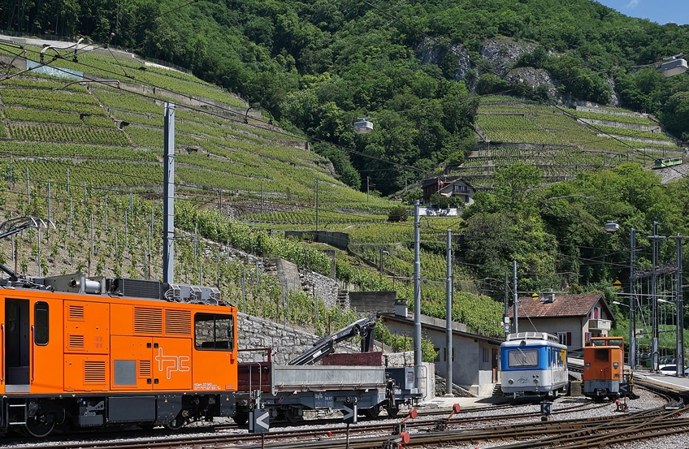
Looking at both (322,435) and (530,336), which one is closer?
(322,435)

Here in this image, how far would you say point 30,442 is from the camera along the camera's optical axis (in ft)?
61.3

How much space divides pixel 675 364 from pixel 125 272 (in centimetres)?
5381

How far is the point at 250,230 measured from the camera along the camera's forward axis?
4531 cm

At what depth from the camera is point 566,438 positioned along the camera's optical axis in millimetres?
19800

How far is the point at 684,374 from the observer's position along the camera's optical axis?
62807 mm

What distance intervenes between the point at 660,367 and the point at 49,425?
6246 centimetres

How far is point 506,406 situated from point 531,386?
215 centimetres

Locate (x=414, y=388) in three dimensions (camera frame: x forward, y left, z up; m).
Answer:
(28.41, -2.25, -5.27)

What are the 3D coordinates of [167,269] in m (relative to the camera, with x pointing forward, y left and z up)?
(22.62, 4.53, -1.17)

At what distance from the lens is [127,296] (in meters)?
20.2

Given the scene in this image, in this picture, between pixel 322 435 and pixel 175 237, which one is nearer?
pixel 322 435

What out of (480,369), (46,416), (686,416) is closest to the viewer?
(46,416)

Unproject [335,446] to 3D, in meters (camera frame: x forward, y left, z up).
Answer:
(16.89, 0.18, -4.27)

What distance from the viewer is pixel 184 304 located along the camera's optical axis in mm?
21421

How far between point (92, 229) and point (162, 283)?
996 centimetres

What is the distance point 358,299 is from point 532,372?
11152mm

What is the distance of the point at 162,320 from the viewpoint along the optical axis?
823 inches

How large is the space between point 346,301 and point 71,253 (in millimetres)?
18008

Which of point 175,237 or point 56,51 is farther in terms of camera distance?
point 175,237

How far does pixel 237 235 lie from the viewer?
40645 millimetres

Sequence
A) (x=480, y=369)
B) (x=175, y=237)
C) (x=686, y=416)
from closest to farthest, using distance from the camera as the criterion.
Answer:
(x=686, y=416)
(x=175, y=237)
(x=480, y=369)

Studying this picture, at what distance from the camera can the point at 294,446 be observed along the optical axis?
17.0 m
